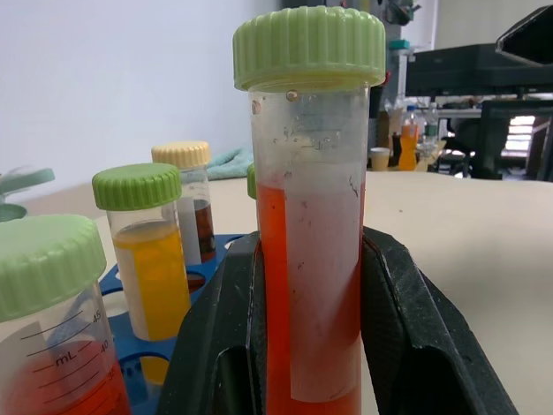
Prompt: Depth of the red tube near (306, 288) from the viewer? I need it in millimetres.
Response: 80 mm.

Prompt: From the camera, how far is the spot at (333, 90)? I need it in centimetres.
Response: 7.3 cm from the camera.

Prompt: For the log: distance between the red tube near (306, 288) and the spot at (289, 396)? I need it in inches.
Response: It comes to 1.2 in.

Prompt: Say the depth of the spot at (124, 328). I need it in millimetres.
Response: Looks like 165 mm.

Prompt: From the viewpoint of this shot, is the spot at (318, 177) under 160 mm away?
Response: Yes.

